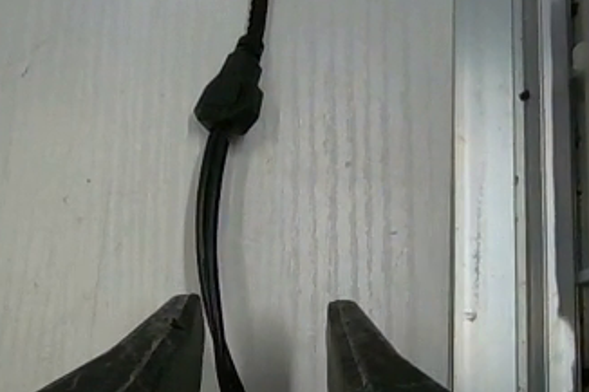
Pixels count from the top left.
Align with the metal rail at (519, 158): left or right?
right
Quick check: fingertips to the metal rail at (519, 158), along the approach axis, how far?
6.6 centimetres
